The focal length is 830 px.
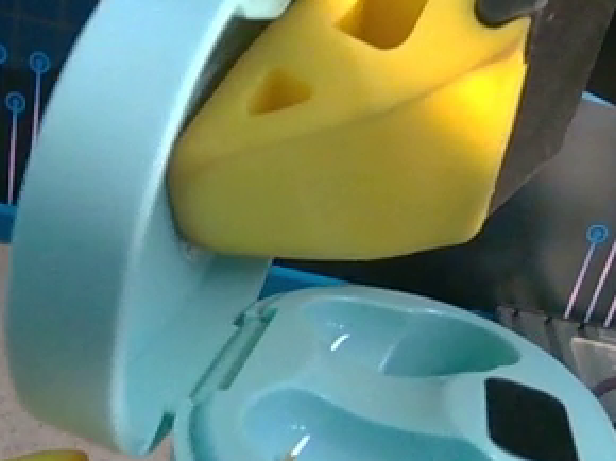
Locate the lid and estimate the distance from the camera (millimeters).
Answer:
(109, 241), 72 millimeters

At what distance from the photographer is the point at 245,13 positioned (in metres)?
0.079

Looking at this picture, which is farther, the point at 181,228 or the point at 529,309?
the point at 529,309

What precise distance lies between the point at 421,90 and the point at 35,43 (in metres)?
0.651

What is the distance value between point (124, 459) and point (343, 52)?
1.478ft

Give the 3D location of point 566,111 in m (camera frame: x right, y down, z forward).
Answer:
(0.034, -0.016, 0.106)

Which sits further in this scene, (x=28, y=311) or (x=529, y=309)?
(x=529, y=309)

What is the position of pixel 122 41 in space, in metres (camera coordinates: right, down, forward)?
(-0.017, -0.017, 0.074)

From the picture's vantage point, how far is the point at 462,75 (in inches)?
3.01

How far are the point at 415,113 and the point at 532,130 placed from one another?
0.024 metres

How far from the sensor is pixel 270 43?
8.2cm

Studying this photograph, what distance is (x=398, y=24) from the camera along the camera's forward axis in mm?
86

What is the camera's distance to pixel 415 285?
72.3 cm

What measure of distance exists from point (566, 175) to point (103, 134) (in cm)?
63.4

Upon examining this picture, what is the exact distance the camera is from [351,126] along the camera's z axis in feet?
0.258

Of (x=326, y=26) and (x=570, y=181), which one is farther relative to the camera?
(x=570, y=181)

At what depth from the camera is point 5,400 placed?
51.5cm

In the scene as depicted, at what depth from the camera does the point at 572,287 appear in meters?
0.707
